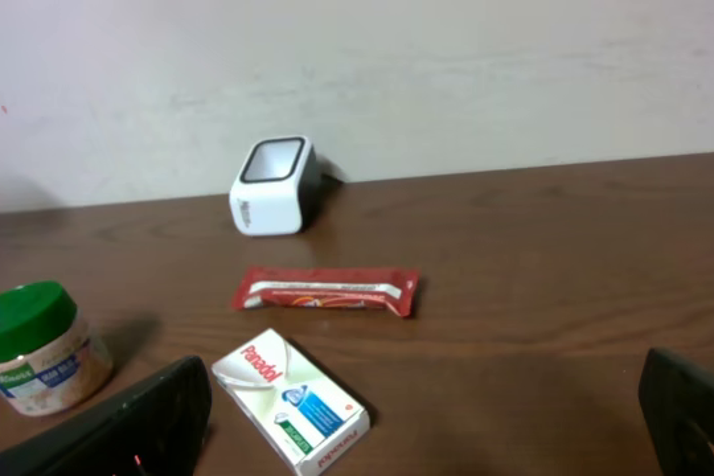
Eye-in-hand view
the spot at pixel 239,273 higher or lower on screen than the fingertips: higher
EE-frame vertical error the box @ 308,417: down by 14 centimetres
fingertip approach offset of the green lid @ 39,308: 18 centimetres
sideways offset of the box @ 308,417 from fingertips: left by 7 centimetres
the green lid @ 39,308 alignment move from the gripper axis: left by 27 centimetres; down by 10 centimetres
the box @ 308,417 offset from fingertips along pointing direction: 12 centimetres
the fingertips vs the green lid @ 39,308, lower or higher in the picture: lower
